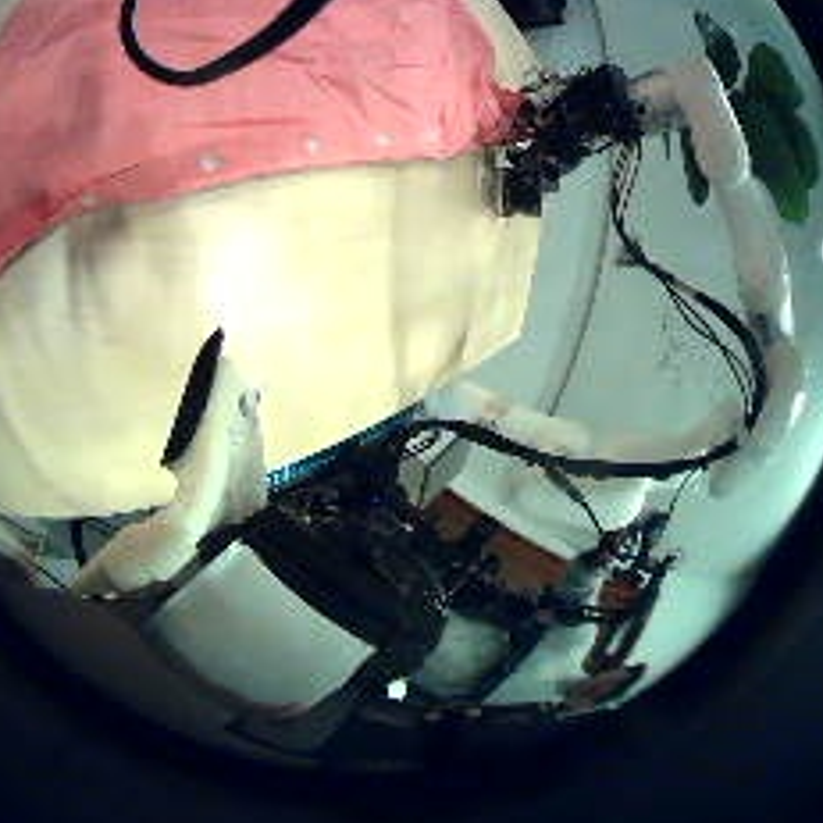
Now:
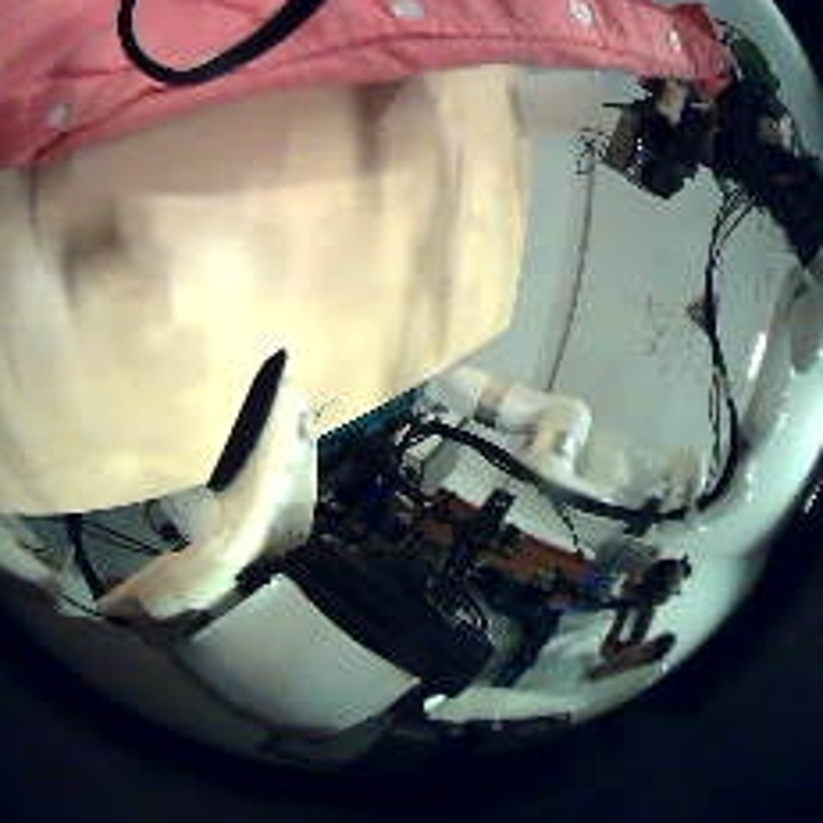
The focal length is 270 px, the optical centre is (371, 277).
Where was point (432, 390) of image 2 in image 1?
[432, 403]
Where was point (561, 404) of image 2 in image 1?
[561, 423]
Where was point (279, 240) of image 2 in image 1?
[255, 274]
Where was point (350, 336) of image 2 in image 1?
[338, 362]
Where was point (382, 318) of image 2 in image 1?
[374, 342]
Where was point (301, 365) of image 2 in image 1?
[284, 392]
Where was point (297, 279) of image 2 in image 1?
[277, 311]
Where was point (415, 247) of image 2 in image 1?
[411, 267]
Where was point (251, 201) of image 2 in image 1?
[222, 236]
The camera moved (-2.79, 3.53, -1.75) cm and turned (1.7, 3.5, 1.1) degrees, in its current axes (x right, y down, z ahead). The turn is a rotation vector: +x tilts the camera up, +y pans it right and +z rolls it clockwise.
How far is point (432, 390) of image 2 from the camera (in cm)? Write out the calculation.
Same point in image 1: (432, 403)
Lens distortion: too large to triangulate
Depth ≈ 51.3 cm
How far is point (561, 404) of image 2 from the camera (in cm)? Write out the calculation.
Same point in image 1: (561, 423)
Lens distortion: too large to triangulate
Depth ≈ 36.6 cm
